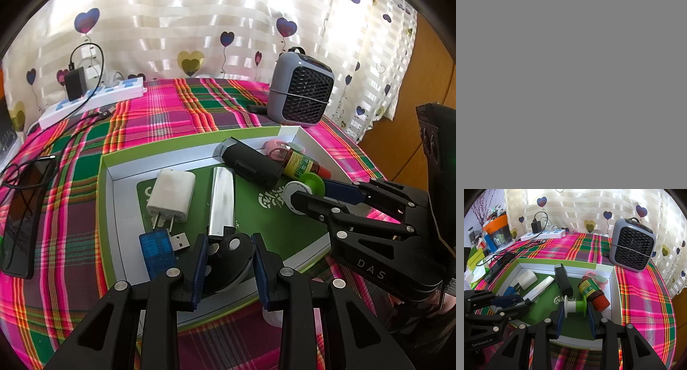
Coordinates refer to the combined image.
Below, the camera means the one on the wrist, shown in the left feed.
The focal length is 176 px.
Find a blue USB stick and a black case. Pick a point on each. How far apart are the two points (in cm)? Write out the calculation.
Blue USB stick: at (157, 250), depth ≈ 10.6 cm
Black case: at (251, 168), depth ≈ 16.4 cm
Difference in the image plane ≈ 9.3 cm
Depth difference = 16.4 - 10.6 = 5.8 cm
Distance = sqrt(difference in the image plane^2 + depth difference^2) = sqrt(9.3^2 + 5.8^2) = 11.0 cm
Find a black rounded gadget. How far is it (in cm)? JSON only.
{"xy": [228, 262], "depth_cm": 10.0}
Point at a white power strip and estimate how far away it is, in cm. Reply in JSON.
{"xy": [91, 99], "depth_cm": 22.5}
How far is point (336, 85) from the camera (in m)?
0.486
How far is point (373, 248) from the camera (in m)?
0.072
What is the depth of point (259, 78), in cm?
44.2
